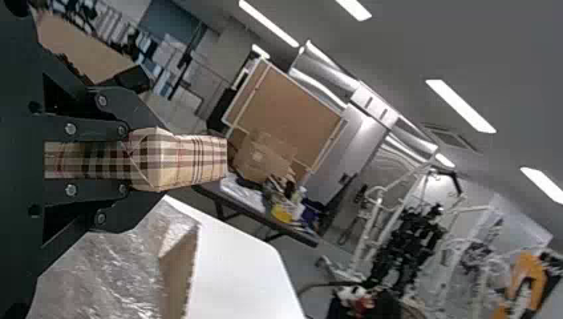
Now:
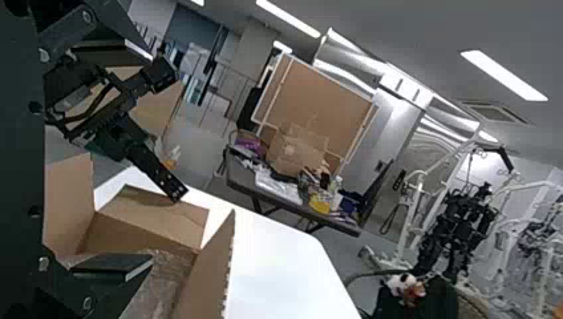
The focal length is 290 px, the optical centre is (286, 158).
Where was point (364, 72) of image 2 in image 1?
[337, 86]
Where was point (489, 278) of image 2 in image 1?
[433, 292]
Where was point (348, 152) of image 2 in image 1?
[315, 162]
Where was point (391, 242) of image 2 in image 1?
[347, 253]
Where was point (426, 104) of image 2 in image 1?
[392, 123]
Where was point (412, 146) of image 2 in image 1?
[375, 162]
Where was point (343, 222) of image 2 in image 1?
[303, 232]
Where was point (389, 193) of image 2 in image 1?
[350, 205]
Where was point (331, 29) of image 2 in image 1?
[309, 42]
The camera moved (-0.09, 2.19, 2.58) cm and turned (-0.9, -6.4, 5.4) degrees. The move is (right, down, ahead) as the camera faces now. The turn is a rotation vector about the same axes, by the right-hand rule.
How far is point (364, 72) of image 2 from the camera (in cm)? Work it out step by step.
In image 1: (337, 86)
Lens distortion: small
Corrected for the turn = (337, 86) rotated by (0.9, 6.4, -5.4) degrees = (364, 73)
Parallax in y = 73 - 72 = 1 px, too small to triangulate
Depth by eye ~ 448.0 cm
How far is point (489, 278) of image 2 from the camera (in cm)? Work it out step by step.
In image 1: (433, 292)
Lens distortion: small
Corrected for the turn = (433, 292) rotated by (0.9, 6.4, -5.4) degrees = (488, 279)
Parallax in x = 488 - 489 = -1 px, too small to triangulate
Depth by eye ~ 427.3 cm
